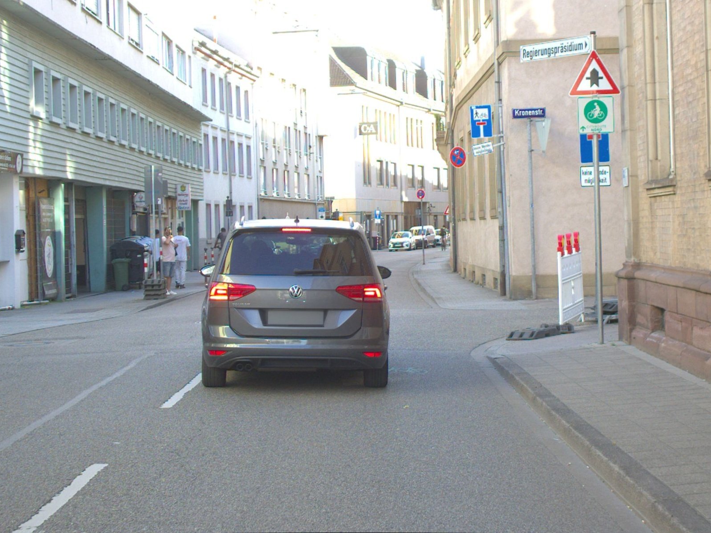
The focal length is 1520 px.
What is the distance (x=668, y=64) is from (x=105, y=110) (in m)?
26.3

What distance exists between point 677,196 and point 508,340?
559cm

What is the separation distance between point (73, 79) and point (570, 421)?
27219 millimetres

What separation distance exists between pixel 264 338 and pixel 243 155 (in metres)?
60.4

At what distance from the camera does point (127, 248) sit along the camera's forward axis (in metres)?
44.4

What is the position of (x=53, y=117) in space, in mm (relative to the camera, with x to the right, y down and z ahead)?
(-6879, -3372, 34706)

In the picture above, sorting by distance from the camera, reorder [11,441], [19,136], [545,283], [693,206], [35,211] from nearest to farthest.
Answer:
[11,441], [693,206], [545,283], [19,136], [35,211]

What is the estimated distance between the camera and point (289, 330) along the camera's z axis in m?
13.6

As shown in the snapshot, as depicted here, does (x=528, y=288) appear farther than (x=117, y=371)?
Yes

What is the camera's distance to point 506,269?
3346 cm

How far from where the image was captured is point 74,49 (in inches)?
1464

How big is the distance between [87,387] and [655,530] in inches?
312

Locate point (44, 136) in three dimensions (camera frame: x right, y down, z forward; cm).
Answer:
(-688, -285, 3363)

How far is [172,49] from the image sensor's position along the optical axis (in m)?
55.5

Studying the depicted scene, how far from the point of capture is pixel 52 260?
119 feet

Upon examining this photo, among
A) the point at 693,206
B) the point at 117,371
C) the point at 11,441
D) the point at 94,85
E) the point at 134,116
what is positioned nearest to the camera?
the point at 11,441

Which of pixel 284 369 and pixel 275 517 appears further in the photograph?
pixel 284 369

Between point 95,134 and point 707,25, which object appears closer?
point 707,25

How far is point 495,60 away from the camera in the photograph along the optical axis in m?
35.2

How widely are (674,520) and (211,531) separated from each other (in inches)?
93.8

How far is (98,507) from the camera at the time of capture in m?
8.53

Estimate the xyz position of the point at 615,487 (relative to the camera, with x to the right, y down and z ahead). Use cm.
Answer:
(159, 135, 934)

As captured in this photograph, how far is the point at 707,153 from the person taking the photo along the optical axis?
13995mm
